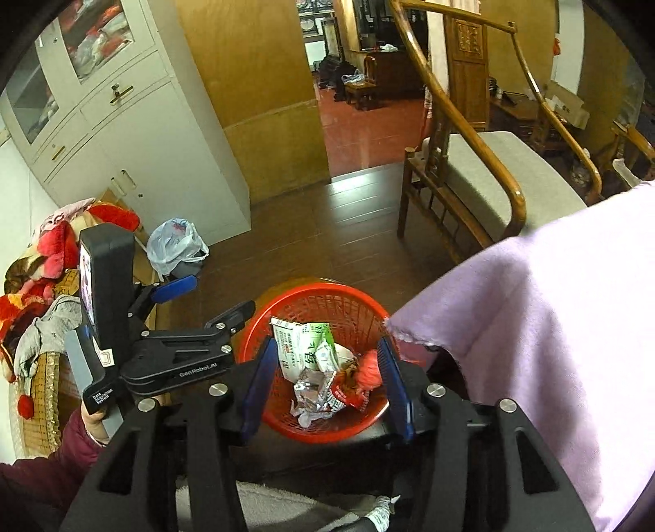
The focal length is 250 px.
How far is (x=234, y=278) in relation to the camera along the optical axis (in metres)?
1.090

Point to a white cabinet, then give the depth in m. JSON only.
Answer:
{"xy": [135, 135], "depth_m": 0.616}

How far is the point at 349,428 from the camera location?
0.252 meters

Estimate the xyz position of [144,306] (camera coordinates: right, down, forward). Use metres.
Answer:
(-0.173, 0.026, 0.190)

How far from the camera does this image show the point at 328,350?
330mm

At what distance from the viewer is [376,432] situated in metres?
0.693

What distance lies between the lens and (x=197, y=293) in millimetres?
1075

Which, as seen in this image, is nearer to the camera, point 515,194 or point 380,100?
point 515,194

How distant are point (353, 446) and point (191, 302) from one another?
920 mm

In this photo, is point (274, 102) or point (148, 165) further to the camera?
point (274, 102)

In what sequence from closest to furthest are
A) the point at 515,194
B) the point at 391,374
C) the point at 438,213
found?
1. the point at 391,374
2. the point at 515,194
3. the point at 438,213

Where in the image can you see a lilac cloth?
(545,327)

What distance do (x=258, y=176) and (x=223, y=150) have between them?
1.170 ft

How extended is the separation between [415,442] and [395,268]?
99.7 centimetres

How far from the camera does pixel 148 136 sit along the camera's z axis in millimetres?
649

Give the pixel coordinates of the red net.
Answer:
(371, 368)

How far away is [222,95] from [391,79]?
2343 mm

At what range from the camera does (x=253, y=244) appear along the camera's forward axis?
1196 mm

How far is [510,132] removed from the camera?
663mm

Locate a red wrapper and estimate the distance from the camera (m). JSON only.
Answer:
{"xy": [348, 393], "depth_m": 0.320}

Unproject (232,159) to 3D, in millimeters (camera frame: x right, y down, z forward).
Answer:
(-517, -639, 1170)
